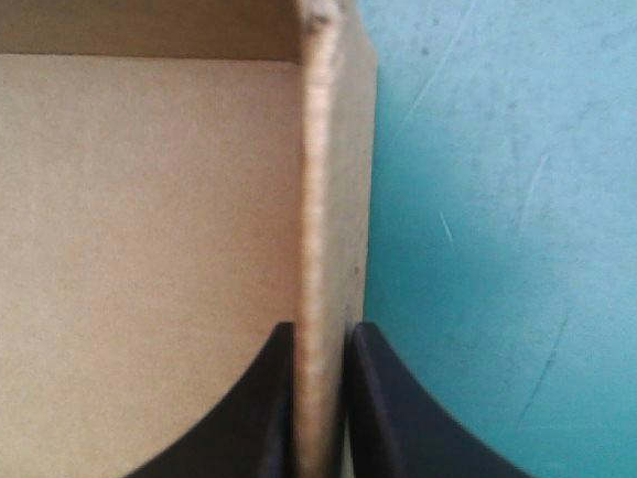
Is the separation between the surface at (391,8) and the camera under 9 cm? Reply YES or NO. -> NO
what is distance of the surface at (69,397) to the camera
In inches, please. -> 8.1 in
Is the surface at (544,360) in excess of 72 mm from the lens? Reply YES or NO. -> YES
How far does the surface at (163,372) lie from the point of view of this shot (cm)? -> 19.7 cm
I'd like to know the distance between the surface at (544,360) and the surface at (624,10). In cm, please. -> 10.7 cm
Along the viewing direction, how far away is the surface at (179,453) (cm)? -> 7.2 cm
